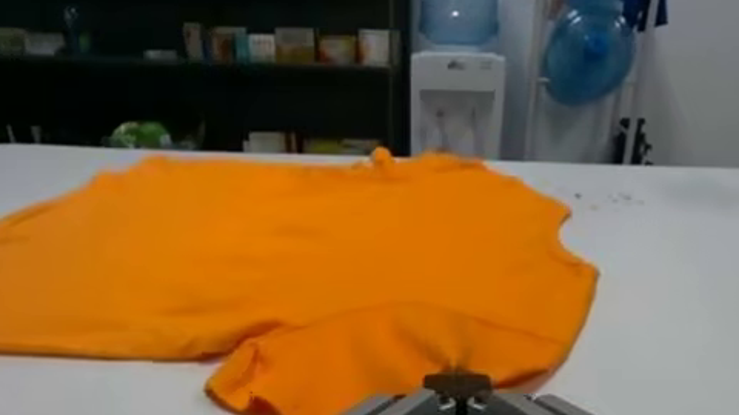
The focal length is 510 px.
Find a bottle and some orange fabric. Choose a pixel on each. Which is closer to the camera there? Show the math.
Bottle: at (587, 62), depth ≈ 146.9 cm
Orange fabric: at (374, 274), depth ≈ 39.3 cm
Comparison: 39.3 < 146.9
Closer: orange fabric
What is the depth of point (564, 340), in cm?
31.3
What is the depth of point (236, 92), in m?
2.027
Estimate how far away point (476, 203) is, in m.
0.540
